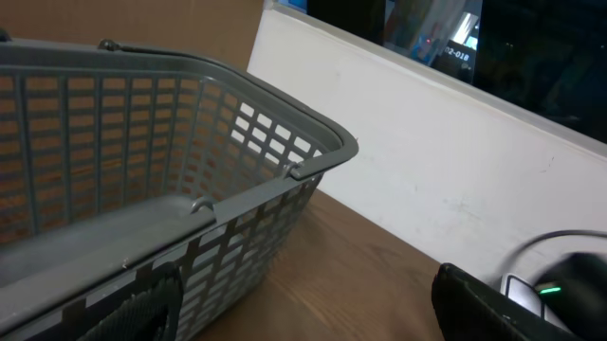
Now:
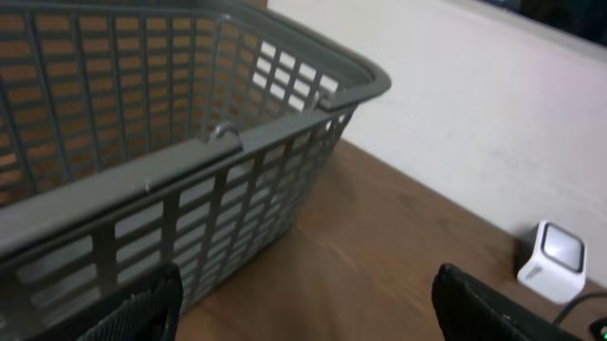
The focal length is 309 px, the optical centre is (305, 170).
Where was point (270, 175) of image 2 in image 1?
[242, 236]
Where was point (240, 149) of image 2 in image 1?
[213, 221]
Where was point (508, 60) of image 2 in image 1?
[466, 123]
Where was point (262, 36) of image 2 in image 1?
[241, 97]
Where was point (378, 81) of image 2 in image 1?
[347, 147]
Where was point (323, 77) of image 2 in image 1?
[297, 138]
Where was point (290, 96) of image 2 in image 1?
[266, 153]
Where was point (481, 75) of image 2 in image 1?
[443, 135]
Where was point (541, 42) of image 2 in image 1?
[492, 109]
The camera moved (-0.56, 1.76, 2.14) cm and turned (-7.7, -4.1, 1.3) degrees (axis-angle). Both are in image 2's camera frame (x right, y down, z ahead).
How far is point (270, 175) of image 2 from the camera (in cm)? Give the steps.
Match in image 1: (242, 236)
Lens distortion: small
With the camera's turn undone = (242, 236) rotated by (7.7, 4.1, -1.3) degrees = (267, 194)
Shift in y = 194 - 175 = 19 px
Pixels from centre = 194 - 170 = 24 px
Depth = (focal length * move down - pixels from centre * move ahead) / shift = (309 * 1.76 - 24 * 2.14) / 19 = (543.84 - 51.36) / 19 = 492.48 / 19 = 25.9 cm
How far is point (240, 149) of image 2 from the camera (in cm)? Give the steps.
Match in image 1: (213, 221)
Lens distortion: small
With the camera's turn undone = (213, 221) rotated by (7.7, 4.1, -1.3) degrees = (238, 180)
Shift in y = 180 - 149 = 31 px
Pixels from centre = 180 - 170 = 10 px
Depth = (focal length * move down - pixels from centre * move ahead) / shift = (309 * 1.76 - 10 * 2.14) / 31 = (543.84 - 21.4) / 31 = 522.44 / 31 = 16.9 cm
